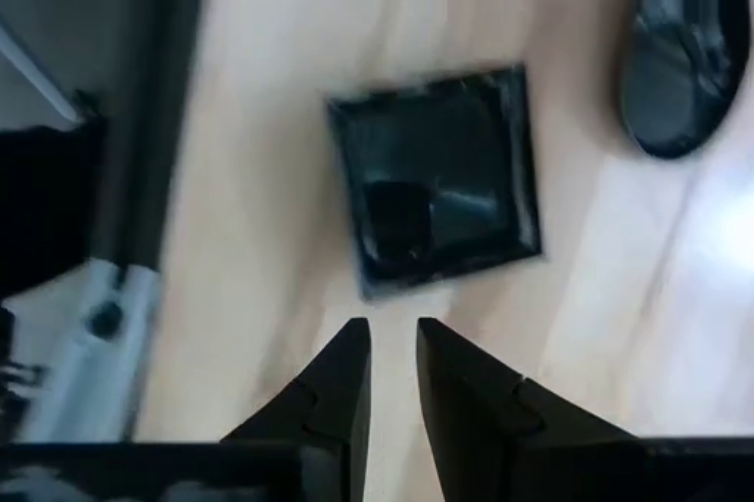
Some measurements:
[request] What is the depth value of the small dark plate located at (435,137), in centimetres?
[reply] 14.4cm
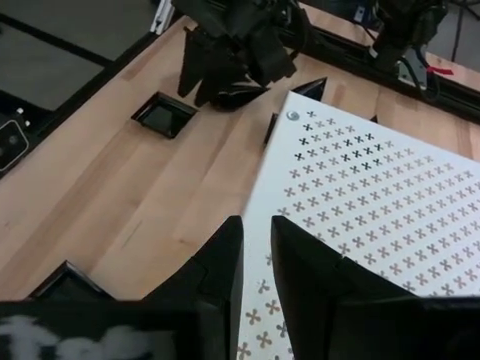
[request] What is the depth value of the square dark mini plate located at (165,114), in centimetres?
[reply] 42.3cm
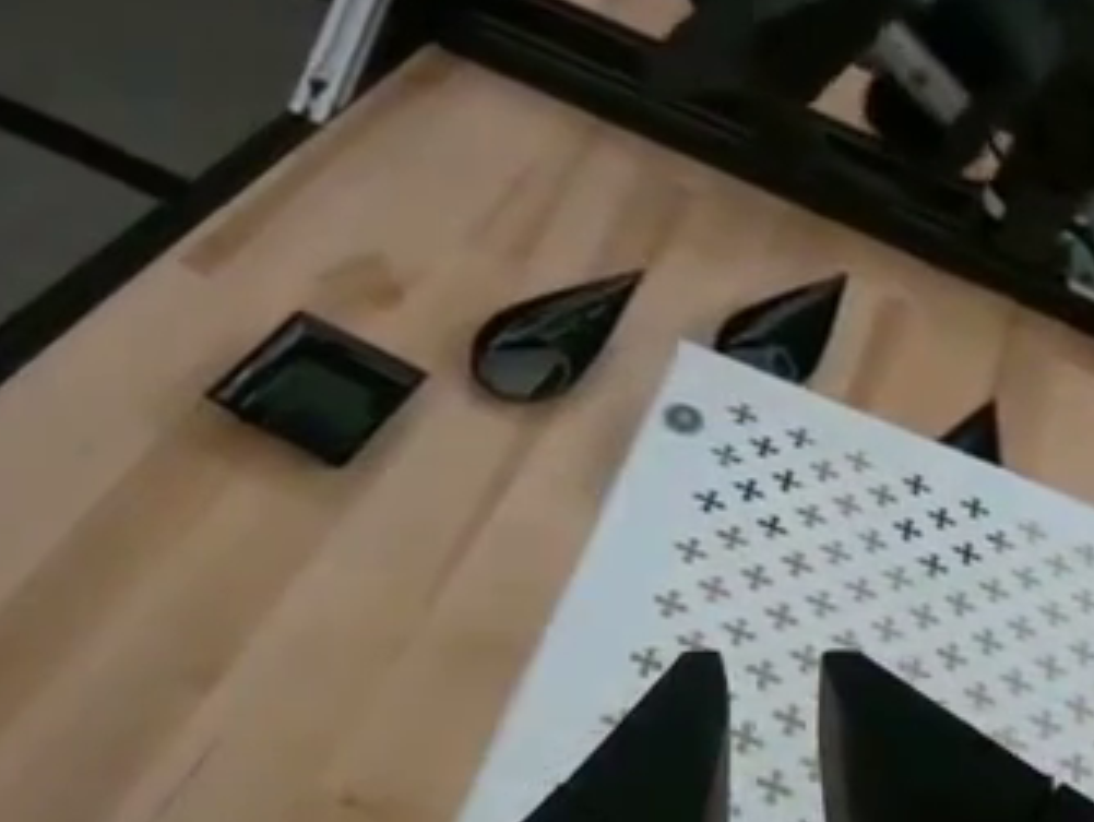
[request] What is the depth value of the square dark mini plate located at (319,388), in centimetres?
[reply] 42.7cm
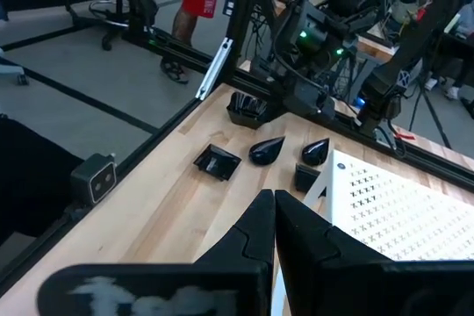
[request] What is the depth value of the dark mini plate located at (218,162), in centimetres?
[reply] 46.6cm
